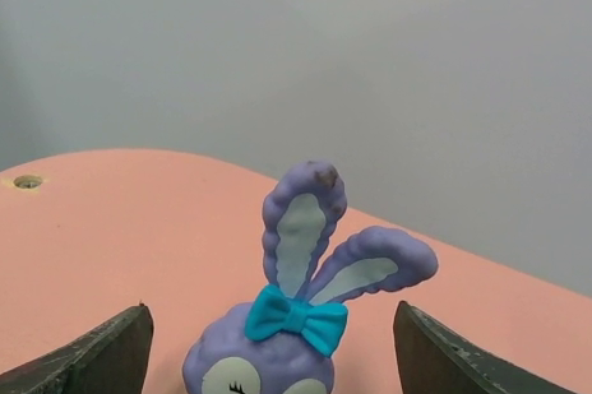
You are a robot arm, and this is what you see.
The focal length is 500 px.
Give me the side offset to the bunny at pixel <258, 369>, measured from the fingertips. Report lengths in centimeters.

0.2 to the left

For this image, determine the depth of the bunny at pixel <258, 369>. Report lengths in centimeters.

10.9

